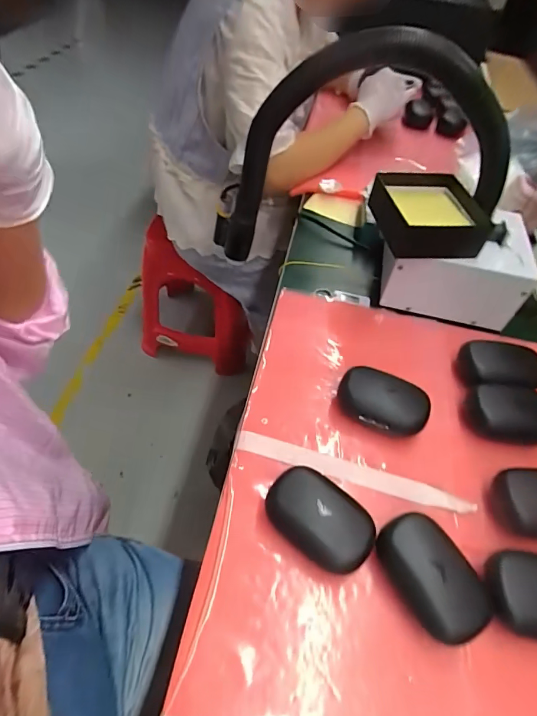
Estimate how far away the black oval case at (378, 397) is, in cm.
39.6
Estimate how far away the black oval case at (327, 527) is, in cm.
31.9
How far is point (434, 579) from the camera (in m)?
0.284
